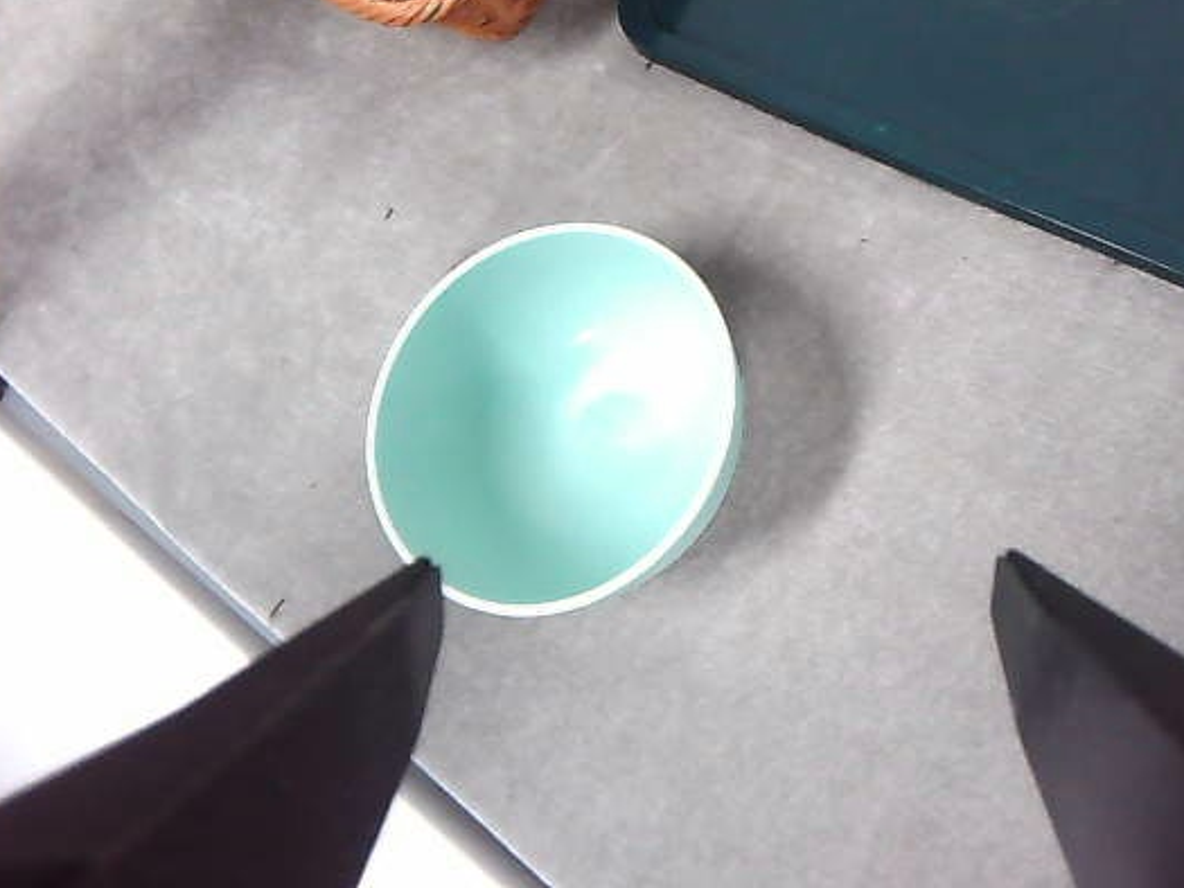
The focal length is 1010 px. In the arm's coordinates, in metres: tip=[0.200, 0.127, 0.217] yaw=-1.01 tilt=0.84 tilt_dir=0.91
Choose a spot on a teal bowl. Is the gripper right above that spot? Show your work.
Teal bowl: pixel (555, 415)
Going straight down, the gripper lands at: (954, 704)
Gap right in the picture ≈ -0.120 m
Gap up in the picture ≈ 0.091 m
Picture right, in the arm's axes = (cos(yaw), sin(yaw)) = (cos(-1.01), sin(-1.01)) = (0.532, -0.847)
Picture up, in the arm's axes = (-sin(yaw), cos(yaw)) = (0.847, 0.532)
Move = gap right · picture right + gap up · picture up = -0.120 · (0.532, -0.847) + 0.091 · (0.847, 0.532) = (0.013, 0.150) m
Goal = tip + move = (0.200, 0.127) + (0.013, 0.150) = (0.213, 0.277) m
Distance to move = √(0.013² + 0.150²) = 0.151 m
Lined up (within 0.02 m)? 0.151 ≥ 0.02, so no
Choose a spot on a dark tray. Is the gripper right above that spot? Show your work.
Dark tray: pixel (1128, 25)
Going straight down, the gripper lands at: (954, 704)
Gap right in the picture ≈ 0.075 m
Gap up in the picture ≈ 0.210 m
Picture right, in the arm's axes = (cos(yaw), sin(yaw)) = (cos(-1.01), sin(-1.01)) = (0.532, -0.847)
Picture up, in the arm's axes = (-sin(yaw), cos(yaw)) = (0.847, 0.532)
Move = gap right · picture right + gap up · picture up = 0.075 · (0.532, -0.847) + 0.210 · (0.847, 0.532) = (0.218, 0.048) m
Goal = tip + move = (0.200, 0.127) + (0.218, 0.048) = (0.418, 0.175) m
Distance to move = √(0.218² + 0.048²) = 0.223 m
Lined up (within 0.02 m)? 0.223 ≥ 0.02, so no
